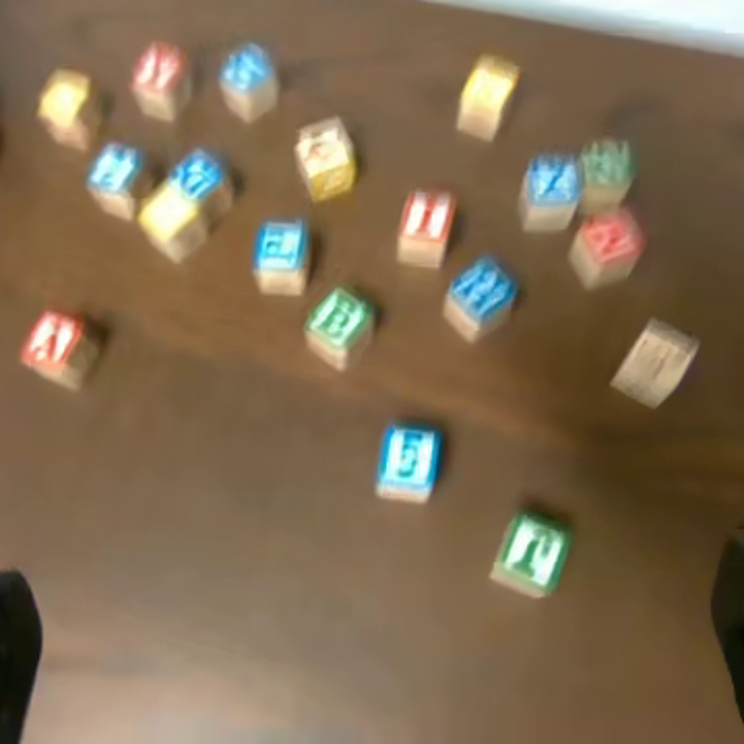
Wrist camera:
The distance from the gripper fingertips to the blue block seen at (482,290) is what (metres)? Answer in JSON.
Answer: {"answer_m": 0.329}
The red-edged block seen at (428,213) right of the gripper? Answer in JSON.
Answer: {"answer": true}
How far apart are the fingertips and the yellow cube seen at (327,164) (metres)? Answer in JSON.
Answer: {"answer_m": 0.393}
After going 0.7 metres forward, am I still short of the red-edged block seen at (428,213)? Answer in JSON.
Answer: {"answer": false}
